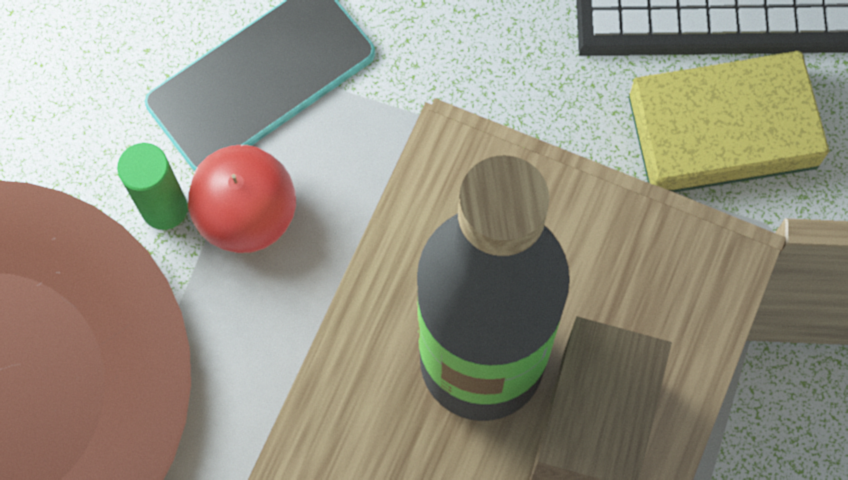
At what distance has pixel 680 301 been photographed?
719 mm

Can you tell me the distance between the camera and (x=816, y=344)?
2.986ft

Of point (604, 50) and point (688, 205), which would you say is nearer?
point (688, 205)

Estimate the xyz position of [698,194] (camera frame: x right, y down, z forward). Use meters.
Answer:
(0.175, -0.029, 0.941)

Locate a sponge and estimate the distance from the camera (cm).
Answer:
[728, 122], 92.5 cm

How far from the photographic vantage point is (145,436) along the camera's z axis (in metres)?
0.879

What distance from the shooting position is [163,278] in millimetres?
902

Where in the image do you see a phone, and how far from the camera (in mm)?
(259, 77), 959 mm

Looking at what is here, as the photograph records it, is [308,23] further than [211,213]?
Yes

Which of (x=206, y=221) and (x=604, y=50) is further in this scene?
(x=604, y=50)

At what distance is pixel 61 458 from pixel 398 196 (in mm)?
296

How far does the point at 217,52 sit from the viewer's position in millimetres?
965

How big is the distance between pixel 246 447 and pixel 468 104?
26.2 cm

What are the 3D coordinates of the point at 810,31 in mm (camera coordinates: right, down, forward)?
(251, -135, 960)

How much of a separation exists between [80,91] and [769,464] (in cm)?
49.6

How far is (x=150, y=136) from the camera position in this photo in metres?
0.956

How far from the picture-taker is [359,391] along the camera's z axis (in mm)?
706

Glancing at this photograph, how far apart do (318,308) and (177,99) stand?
16.7 cm

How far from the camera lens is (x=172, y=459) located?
868mm
